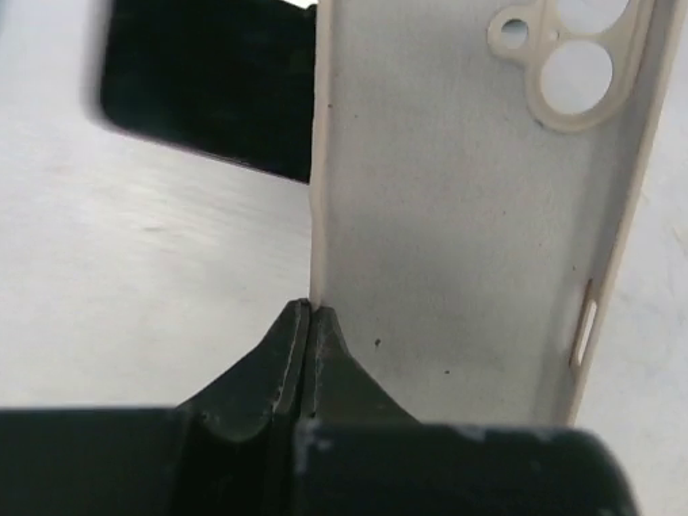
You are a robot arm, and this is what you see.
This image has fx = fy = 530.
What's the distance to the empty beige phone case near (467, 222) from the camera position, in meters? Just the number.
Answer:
0.157
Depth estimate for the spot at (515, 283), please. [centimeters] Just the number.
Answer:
16.5
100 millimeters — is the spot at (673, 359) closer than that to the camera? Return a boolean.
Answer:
False
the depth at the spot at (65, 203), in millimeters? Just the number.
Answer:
230
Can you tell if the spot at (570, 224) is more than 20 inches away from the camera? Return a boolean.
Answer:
False
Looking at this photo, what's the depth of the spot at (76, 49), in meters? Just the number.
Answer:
0.207
